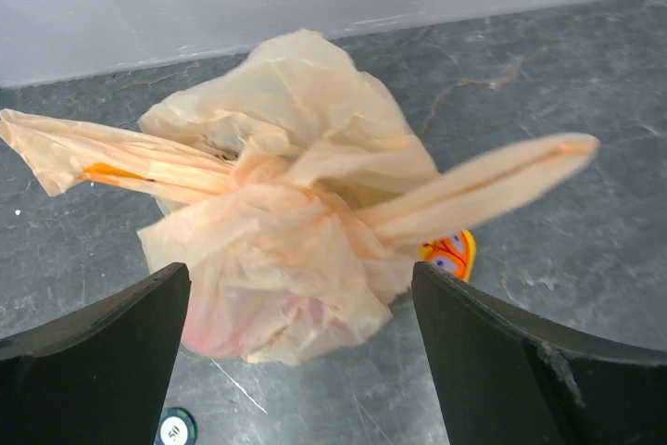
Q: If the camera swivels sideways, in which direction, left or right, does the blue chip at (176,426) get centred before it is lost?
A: left
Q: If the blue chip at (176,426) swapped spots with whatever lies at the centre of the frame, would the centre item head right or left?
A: left
